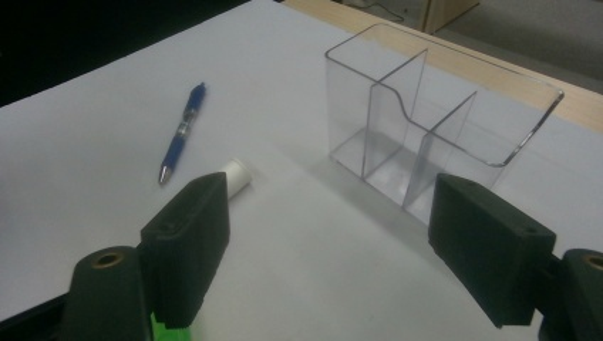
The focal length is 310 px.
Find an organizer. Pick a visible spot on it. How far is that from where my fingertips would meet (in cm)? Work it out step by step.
Where the fingertips would meet: pixel (325, 188), depth ≈ 11.2 cm
Organizer: pixel (424, 134), depth ≈ 17.7 cm
Forward = object depth − fingertip depth = 17.7 − 11.2 = 6.5 cm
Right of the fingertips ≈ 6.2 cm
Down from the fingertips ≈ -2.7 cm
Straight-line distance = √(forward² + right² + down²) = √(6.5² + 6.2² + (-2.7)²) = 9.4 cm
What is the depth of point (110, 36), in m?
0.626
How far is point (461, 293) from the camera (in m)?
0.200
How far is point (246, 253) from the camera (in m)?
0.230
